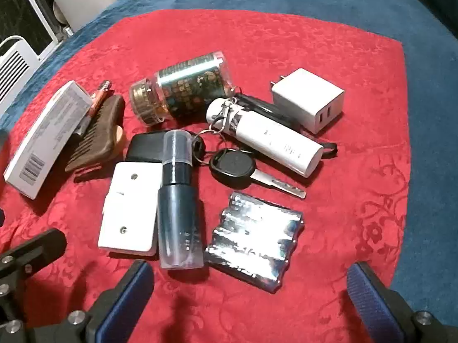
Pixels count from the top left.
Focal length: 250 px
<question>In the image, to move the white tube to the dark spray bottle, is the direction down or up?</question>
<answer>down</answer>
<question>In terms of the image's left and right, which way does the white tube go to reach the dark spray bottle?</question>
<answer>left</answer>
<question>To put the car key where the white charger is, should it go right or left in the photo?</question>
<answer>right</answer>
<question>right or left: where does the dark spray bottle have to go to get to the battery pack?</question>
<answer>right</answer>
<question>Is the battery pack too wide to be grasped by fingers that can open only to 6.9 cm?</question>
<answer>no</answer>
